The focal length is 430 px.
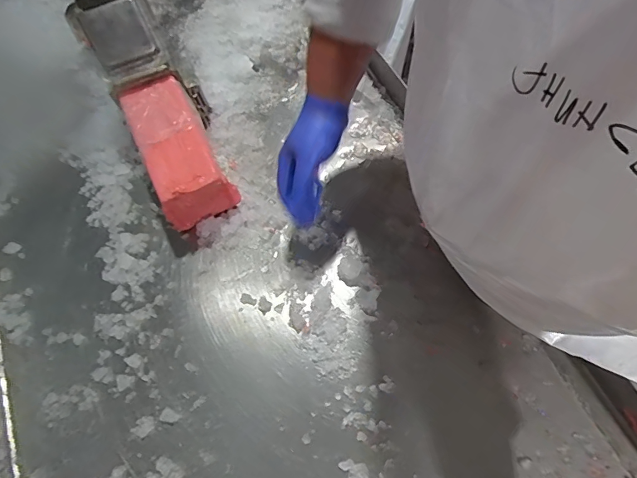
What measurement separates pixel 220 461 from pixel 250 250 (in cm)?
27.8

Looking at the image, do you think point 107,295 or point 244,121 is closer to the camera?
point 107,295

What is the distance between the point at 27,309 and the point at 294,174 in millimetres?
450

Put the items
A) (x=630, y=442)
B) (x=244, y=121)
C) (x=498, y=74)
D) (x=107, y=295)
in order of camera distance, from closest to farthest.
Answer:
(x=498, y=74)
(x=630, y=442)
(x=107, y=295)
(x=244, y=121)

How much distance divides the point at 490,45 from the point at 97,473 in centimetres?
62.0

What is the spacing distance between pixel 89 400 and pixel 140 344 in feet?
0.29

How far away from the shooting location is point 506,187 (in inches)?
10.56

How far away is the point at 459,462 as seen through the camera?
1.645 ft

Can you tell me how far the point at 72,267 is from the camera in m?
0.68

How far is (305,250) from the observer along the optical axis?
641 mm

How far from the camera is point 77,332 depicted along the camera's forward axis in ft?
2.07

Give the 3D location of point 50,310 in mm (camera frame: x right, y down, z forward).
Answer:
(-379, 101, 655)

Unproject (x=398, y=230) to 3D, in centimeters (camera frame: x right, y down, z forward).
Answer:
(11.9, -1.3, 63.2)

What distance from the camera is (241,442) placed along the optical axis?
542 millimetres

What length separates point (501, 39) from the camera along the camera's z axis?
0.652 feet

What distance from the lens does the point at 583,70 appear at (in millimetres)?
186

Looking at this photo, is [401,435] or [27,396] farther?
[27,396]

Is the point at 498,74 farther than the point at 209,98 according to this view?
No

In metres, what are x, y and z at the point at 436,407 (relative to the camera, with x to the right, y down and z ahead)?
(0.149, 0.211, 0.532)

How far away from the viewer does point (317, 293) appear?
1.974 ft

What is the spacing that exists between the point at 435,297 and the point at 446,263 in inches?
2.22

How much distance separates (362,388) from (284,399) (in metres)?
0.10

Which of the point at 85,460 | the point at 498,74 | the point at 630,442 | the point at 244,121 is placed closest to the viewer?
the point at 498,74
